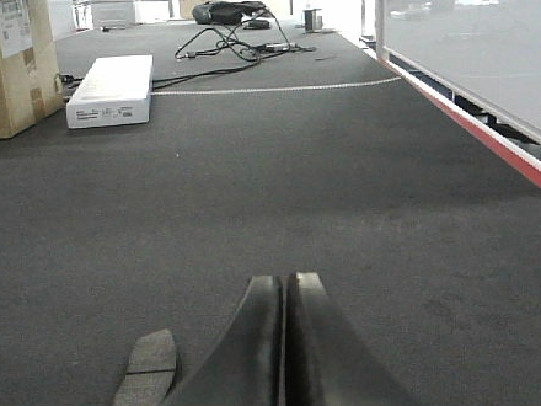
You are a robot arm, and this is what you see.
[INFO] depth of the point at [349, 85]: 1.34 meters
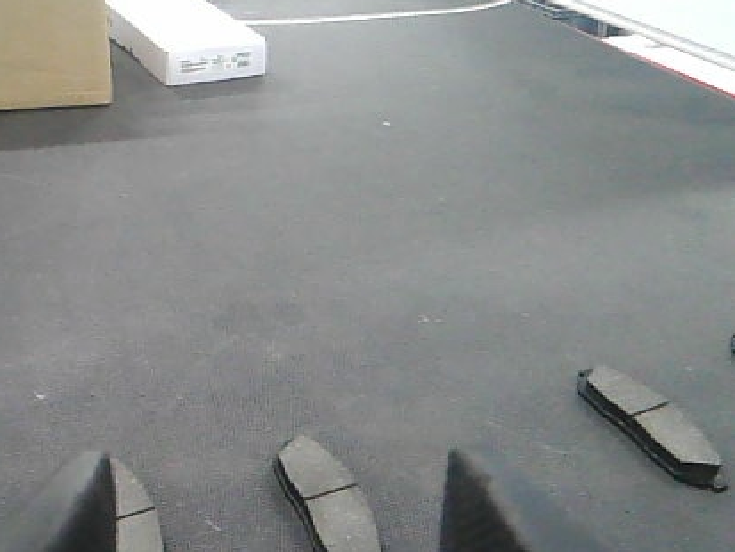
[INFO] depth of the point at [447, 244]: 0.76 meters
